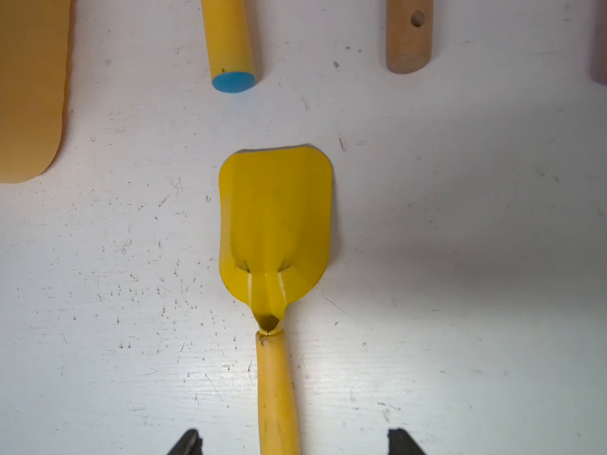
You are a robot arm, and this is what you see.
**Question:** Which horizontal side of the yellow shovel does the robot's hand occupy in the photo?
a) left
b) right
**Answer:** b

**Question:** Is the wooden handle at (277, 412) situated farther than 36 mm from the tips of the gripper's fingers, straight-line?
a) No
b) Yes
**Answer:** b

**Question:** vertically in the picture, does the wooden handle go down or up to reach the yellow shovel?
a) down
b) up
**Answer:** b

